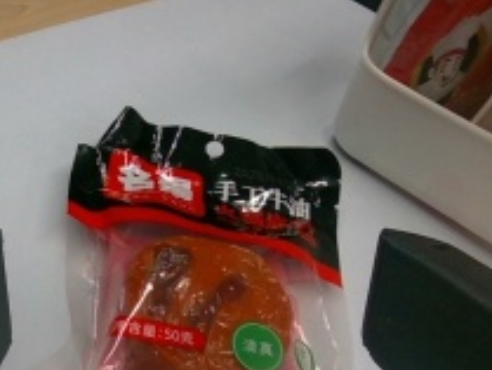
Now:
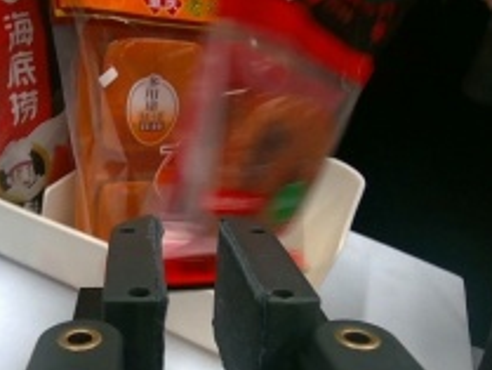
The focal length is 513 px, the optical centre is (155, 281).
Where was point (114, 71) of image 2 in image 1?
out of view
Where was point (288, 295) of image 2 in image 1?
on the gripper
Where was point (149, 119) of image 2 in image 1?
out of view
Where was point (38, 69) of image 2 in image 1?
out of view
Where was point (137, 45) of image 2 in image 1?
out of view
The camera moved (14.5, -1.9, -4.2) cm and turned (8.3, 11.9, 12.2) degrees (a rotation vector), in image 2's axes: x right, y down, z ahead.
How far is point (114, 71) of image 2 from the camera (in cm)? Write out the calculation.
Match in image 1: out of view, so can't triangulate
Estimated depth ≈ 26.4 cm
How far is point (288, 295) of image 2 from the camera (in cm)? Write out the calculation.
Match in image 1: it moves with the camera, so can't triangulate
Estimated depth ≈ 8.4 cm
